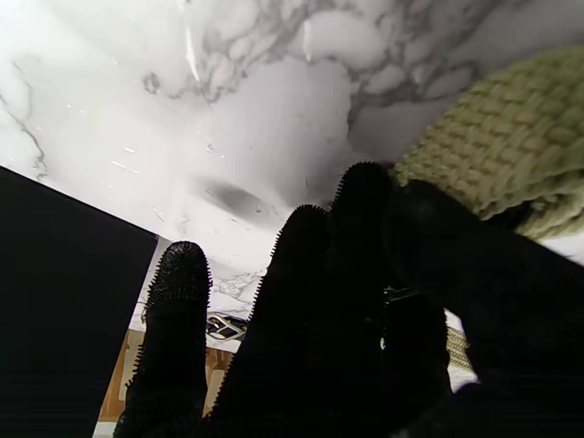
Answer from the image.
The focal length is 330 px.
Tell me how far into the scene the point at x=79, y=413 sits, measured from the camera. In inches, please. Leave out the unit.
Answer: 5.8
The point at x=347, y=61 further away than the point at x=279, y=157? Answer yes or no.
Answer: No
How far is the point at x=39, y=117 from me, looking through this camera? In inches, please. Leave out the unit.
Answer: 4.8
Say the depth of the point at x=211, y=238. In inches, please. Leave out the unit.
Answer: 7.5
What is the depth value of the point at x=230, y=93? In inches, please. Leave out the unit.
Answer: 4.1
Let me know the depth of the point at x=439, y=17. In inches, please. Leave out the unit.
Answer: 3.0
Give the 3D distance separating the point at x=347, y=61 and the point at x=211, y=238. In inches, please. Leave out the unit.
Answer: 5.1
